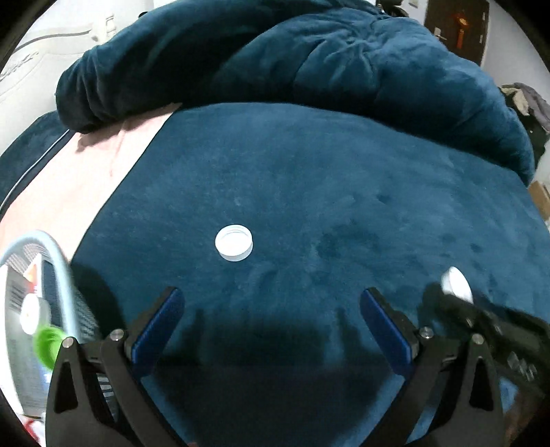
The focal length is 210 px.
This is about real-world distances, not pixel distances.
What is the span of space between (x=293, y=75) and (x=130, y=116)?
400 mm

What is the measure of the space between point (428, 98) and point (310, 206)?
0.334 metres

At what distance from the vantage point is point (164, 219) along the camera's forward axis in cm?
21.1

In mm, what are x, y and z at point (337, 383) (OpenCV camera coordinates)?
(45, 109, 116)

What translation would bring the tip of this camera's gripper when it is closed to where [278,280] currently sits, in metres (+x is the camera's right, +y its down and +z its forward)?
(0.004, 0.007, 0.039)

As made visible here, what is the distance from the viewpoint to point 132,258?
0.179 meters

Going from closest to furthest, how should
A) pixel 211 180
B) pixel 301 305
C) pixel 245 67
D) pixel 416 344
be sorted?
pixel 416 344, pixel 301 305, pixel 211 180, pixel 245 67

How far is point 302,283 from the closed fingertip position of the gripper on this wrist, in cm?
4.4

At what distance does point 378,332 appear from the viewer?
0.275ft

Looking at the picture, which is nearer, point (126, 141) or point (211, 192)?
point (211, 192)

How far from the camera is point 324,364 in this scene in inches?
4.95

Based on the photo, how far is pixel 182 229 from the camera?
0.667ft

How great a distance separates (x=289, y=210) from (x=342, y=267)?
80mm

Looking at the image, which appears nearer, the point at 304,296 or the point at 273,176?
the point at 304,296

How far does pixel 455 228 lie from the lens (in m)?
0.196

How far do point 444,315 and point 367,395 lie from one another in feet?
0.341

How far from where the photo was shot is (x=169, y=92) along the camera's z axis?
13.99 inches

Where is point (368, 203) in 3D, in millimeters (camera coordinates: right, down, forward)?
(107, -29, 222)

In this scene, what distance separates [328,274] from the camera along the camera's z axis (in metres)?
0.171

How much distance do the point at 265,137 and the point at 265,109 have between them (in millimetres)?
114

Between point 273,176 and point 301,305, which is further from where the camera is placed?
point 273,176

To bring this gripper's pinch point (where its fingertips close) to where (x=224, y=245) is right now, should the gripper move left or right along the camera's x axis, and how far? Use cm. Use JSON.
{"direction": "left", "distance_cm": 4.1}

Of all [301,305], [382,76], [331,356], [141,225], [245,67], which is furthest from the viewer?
[245,67]

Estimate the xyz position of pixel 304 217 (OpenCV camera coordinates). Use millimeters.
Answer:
(31, -12, 211)

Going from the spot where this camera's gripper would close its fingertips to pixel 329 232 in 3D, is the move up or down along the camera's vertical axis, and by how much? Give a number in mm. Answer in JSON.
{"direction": "up", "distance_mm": 32}

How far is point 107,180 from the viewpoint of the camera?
26.1 centimetres

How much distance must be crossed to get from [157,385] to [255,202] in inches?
7.88
